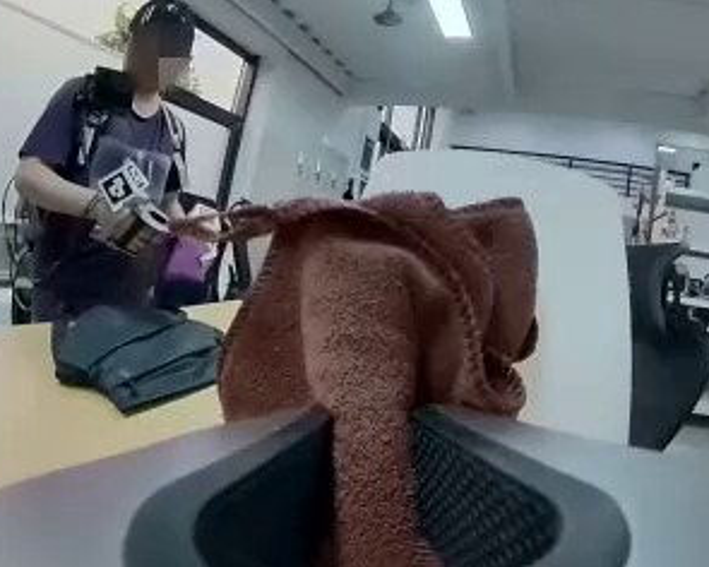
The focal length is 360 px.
Q1. Compare the depth of point x=474, y=90 and point x=486, y=522; which is closer to the camera?
A1. point x=486, y=522

Q2. Compare the depth of point x=46, y=342 and point x=460, y=27; which is closer to the camera?
A2. point x=46, y=342

Q3. Compare the depth of point x=477, y=92 and point x=489, y=515; which is closer to the camera?
A3. point x=489, y=515

Q4. Estimate the distance that separates point x=489, y=515 and point x=46, y=342.
A4. 0.82 meters

Q5. What is the true 3D distance from point x=460, y=27 to point x=474, y=90?
A5. 1.51 meters

